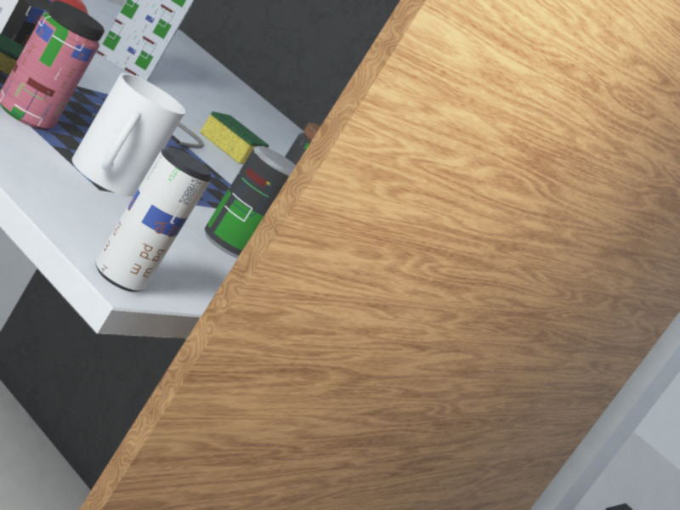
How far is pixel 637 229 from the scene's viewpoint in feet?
4.957

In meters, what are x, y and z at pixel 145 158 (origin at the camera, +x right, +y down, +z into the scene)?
(-0.219, -0.109, 1.312)

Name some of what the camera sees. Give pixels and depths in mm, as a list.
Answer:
- jar (51, 65): 1318 mm
- sponge (231, 136): 1765 mm

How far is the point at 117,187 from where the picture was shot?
1314mm

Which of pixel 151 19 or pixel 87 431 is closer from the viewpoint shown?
pixel 151 19

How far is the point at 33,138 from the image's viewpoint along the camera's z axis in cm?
131.8

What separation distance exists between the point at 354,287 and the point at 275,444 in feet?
0.643

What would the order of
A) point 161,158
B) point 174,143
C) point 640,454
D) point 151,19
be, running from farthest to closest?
point 640,454
point 151,19
point 174,143
point 161,158

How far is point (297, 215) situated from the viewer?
941mm

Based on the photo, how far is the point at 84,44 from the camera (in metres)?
1.320

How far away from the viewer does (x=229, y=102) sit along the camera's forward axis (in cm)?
211.7

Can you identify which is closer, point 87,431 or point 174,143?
point 174,143

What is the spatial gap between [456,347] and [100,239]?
0.426 meters

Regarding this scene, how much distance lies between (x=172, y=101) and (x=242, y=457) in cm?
44.8

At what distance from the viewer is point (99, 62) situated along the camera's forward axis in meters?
1.814

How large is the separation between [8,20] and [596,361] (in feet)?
3.199

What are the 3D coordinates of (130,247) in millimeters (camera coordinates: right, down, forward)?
(-193, -7, 1071)

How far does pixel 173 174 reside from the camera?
41.37 inches
